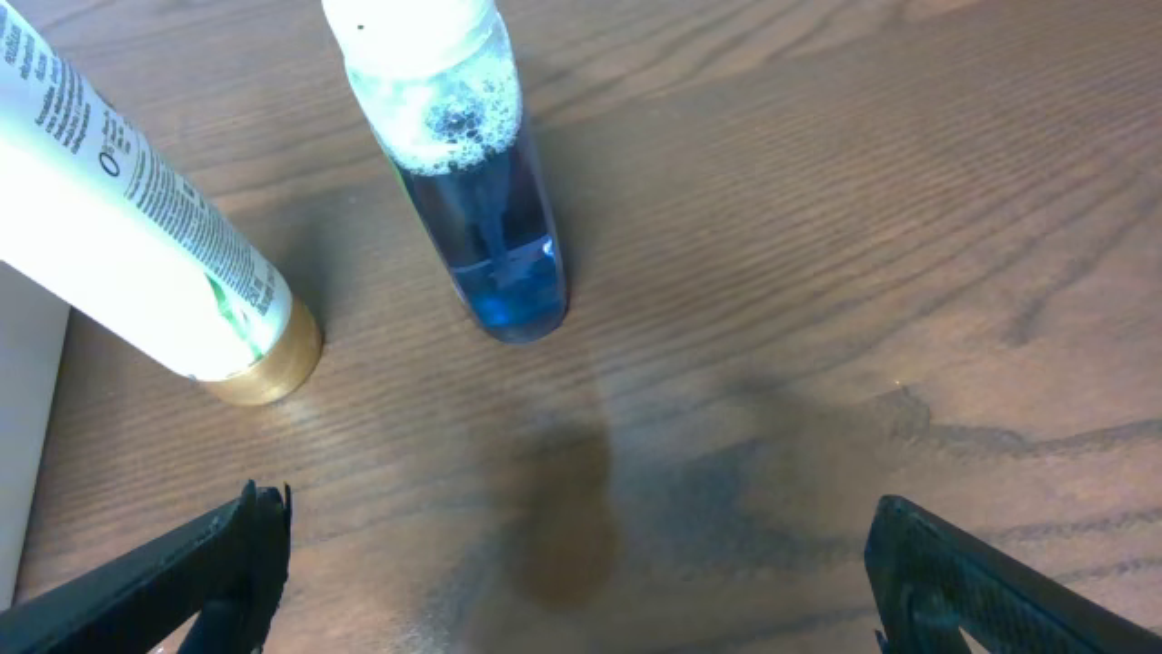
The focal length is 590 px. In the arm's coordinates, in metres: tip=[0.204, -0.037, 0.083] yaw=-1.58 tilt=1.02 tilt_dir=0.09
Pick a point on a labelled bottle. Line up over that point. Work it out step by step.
Labelled bottle: pixel (115, 235)
Going straight down, the gripper lands at: (622, 620)
Offset right in the picture ≈ -0.123 m
Offset up in the picture ≈ 0.080 m
Picture right, in the arm's axes = (cos(yaw), sin(yaw)) = (cos(-1.58), sin(-1.58)) = (-0.009, -1.000)
Picture up, in the arm's axes = (-sin(yaw), cos(yaw)) = (1.000, -0.009)
Move = offset right · picture right + offset up · picture up = -0.123 · (-0.009, -1.000) + 0.080 · (1.000, -0.009) = (0.081, 0.122) m
New position = tip + move = (0.204, -0.037) + (0.081, 0.122) = (0.285, 0.085) m
Distance to move = √(0.081² + 0.122²) = 0.146 m
Lined up to begin with (within 0.02 m)? 0.146 ≥ 0.02, so no
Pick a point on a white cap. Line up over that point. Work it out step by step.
White cap: pixel (405, 39)
Going straight down, the gripper lands at: (622, 620)
Offset right in the picture ≈ -0.034 m
Offset up in the picture ≈ 0.100 m
Picture right, in the arm's axes = (cos(yaw), sin(yaw)) = (cos(-1.58), sin(-1.58)) = (-0.009, -1.000)
Picture up, in the arm's axes = (-sin(yaw), cos(yaw)) = (1.000, -0.009)
Move = offset right · picture right + offset up · picture up = -0.034 · (-0.009, -1.000) + 0.100 · (1.000, -0.009) = (0.100, 0.033) m
New position = tip + move = (0.204, -0.037) + (0.100, 0.033) = (0.304, -0.004) m
Distance to move = √(0.100² + 0.033²) = 0.105 m
Lined up to begin with (within 0.02 m)? 0.105 ≥ 0.02, so no
